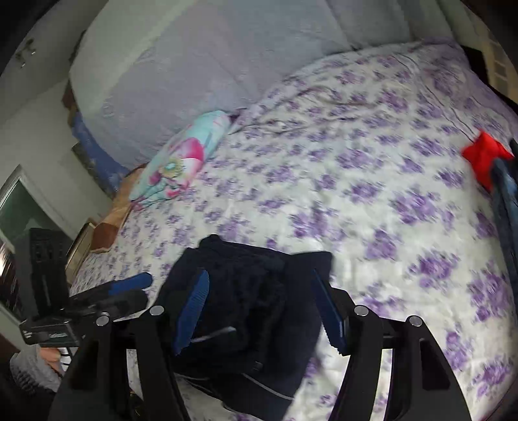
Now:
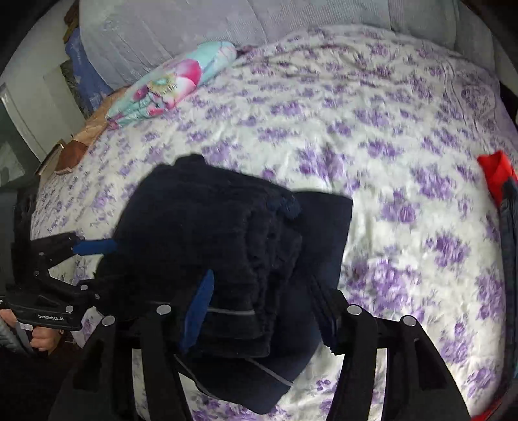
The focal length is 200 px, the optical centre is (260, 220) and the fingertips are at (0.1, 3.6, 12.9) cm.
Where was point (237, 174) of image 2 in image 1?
[247, 246]
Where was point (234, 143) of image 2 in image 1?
[242, 219]
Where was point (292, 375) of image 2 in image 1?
[291, 391]
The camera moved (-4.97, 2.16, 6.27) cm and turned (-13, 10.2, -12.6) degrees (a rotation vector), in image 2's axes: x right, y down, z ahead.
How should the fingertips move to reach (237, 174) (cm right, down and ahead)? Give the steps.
Match in image 1: (247, 246)
Lens distortion: small
Corrected for the turn = (247, 246) rotated by (13, -10.2, 12.6) degrees = (210, 193)
Shift in x = 210 - 237 = -27 px
Pixels from centre = 210 - 260 = -50 px
Depth = (focal length · move right - pixels from centre · move ahead) / shift = (200 · (-4.97) - (-50) · 6.27) / (-27) = (-994 - (-313.5)) / (-27) = -680.5 / (-27) = 25.2 cm
Right of the camera ≈ -2.9 cm
Down from the camera ≈ -6.0 cm
Offset = (right, down, depth) - fingertips = (-2.9, -6.0, 25.2) - (0.1, 3.6, 12.9) = (-3.0, -9.6, 12.3) cm
Between the fingers? no
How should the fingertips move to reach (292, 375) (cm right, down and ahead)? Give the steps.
Match in image 1: (291, 391)
Lens distortion: too large to triangulate
Depth by eye ≈ 11.3 cm
Right of the camera ≈ 2.4 cm
Down from the camera ≈ 11.5 cm
Offset = (right, down, depth) - fingertips = (2.4, 11.5, 11.3) - (0.1, 3.6, 12.9) = (2.3, 7.9, -1.6) cm
Between the fingers? no
